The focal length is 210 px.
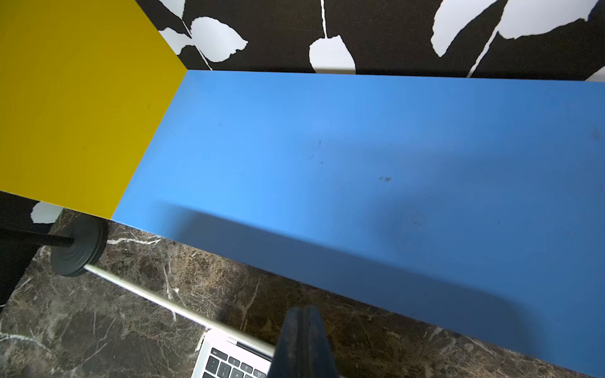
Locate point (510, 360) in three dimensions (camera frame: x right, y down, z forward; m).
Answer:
(0.233, 0.171, 0.233)

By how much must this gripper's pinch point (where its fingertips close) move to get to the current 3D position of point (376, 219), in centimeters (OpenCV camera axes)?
(6.2, -3.2, 7.8)

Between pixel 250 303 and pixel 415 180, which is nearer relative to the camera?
pixel 415 180

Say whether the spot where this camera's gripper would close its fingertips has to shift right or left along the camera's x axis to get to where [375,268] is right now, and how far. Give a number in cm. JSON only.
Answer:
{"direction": "right", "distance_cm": 5.7}

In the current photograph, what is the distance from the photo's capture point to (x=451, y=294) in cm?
14.6

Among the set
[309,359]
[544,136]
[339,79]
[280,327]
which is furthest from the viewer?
[280,327]

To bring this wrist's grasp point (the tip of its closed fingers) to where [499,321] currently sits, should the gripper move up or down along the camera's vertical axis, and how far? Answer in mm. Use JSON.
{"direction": "down", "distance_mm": 25}

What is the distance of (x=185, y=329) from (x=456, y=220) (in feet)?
1.21

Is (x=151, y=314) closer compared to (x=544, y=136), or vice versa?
(x=544, y=136)

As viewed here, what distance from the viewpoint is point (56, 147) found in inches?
7.12

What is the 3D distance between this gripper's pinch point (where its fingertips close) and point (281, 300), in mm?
227

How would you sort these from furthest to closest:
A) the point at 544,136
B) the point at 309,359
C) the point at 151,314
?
the point at 151,314
the point at 544,136
the point at 309,359

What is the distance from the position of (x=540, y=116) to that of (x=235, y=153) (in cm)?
27.0

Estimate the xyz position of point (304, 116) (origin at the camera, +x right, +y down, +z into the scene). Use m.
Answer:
(0.005, -0.076, 0.223)

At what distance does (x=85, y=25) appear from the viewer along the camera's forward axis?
183mm

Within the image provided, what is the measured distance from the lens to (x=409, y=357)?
0.824 feet

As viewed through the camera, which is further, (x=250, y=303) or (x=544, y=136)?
(x=250, y=303)

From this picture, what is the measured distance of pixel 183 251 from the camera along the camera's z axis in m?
0.36

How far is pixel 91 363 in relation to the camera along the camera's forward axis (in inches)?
12.91

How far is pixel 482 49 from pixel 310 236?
31.7cm

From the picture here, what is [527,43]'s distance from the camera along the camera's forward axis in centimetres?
25.1

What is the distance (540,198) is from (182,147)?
32.6 cm

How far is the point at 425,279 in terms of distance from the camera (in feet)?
0.50

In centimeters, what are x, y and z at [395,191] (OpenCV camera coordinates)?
(8.0, -0.2, 17.7)

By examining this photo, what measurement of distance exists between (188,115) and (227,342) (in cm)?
28.8

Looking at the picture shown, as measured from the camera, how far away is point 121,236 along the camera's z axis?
397 millimetres

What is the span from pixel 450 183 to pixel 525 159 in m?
0.06
